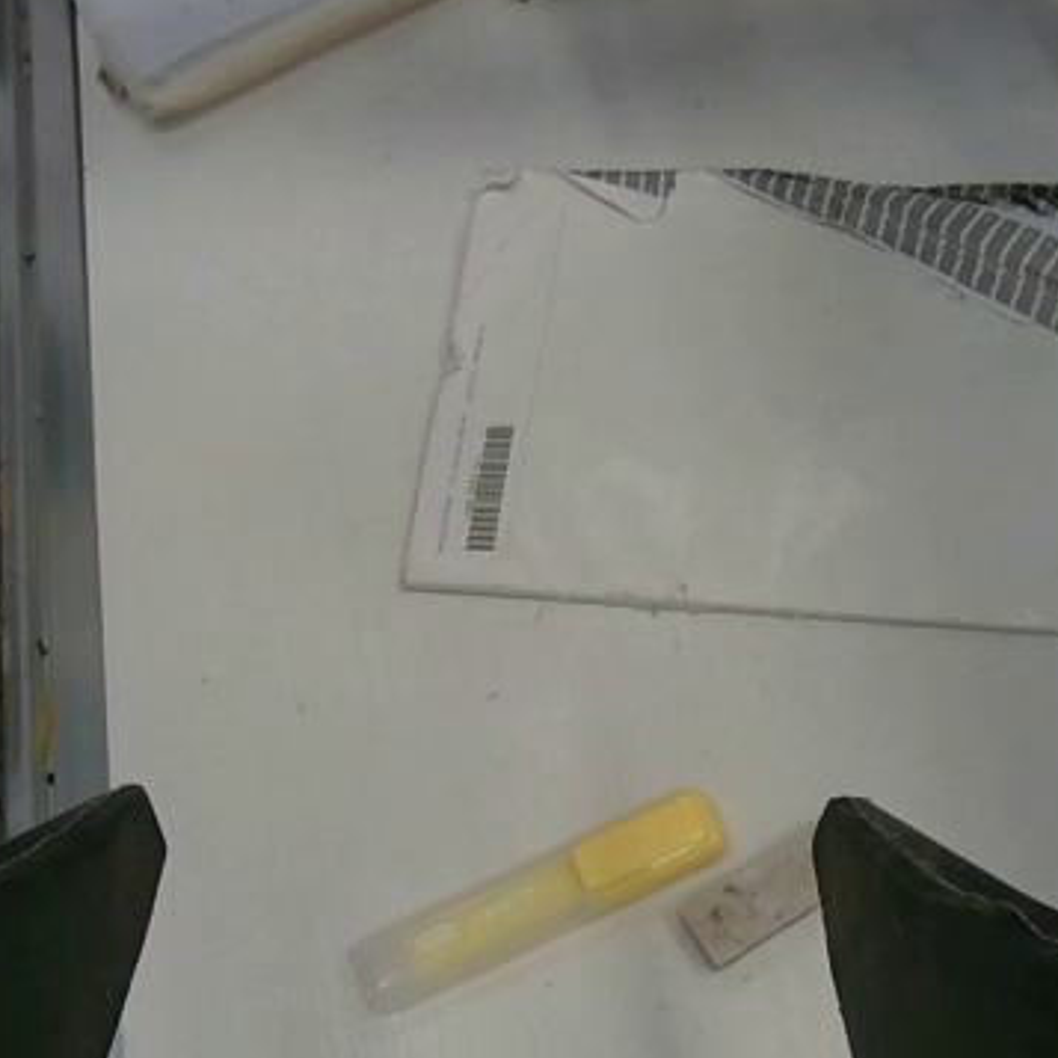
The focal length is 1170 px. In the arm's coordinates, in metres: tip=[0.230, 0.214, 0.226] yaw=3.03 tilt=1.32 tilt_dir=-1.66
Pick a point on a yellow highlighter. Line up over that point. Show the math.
Yellow highlighter: at (540, 899)
Spot straight below the gripper: (590, 1052)
Error right in the image ≈ -0.014 m
Error up in the image ≈ 0.042 m
Image right, in the arm's axes = (cos(yaw), sin(yaw)) = (cos(3.03), sin(3.03)) = (-0.994, 0.111)
Image up, in the arm's axes = (-sin(yaw), cos(yaw)) = (-0.111, -0.994)
Move = error right × image right + error up × image up = -0.014 × (-0.994, 0.111) + 0.042 × (-0.111, -0.994) = (0.009, -0.043) m
Target = tip + move = (0.230, 0.214) + (0.009, -0.043) = (0.239, 0.171) m
Length of the move = √(0.009² + (-0.043)²) = 0.044 m
Already lined up (within 0.02 m)? 0.044 ≥ 0.02, so no
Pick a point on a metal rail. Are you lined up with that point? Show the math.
Metal rail: at (37, 413)
Spot straight below the gripper: (590, 1052)
Error right in the image ≈ -0.220 m
Error up in the image ≈ 0.250 m
Image right, in the arm's axes = (cos(yaw), sin(yaw)) = (cos(3.03), sin(3.03)) = (-0.994, 0.111)
Image up, in the arm's axes = (-sin(yaw), cos(yaw)) = (-0.111, -0.994)
Move = error right × image right + error up × image up = -0.220 × (-0.994, 0.111) + 0.250 × (-0.111, -0.994) = (0.191, -0.273) m
Target = tip + move = (0.230, 0.214) + (0.191, -0.273) = (0.421, -0.059) m
Length of the move = √(0.191² + (-0.273)²) = 0.333 m
Lined up (within 0.02 m)? 0.333 ≥ 0.02, so no
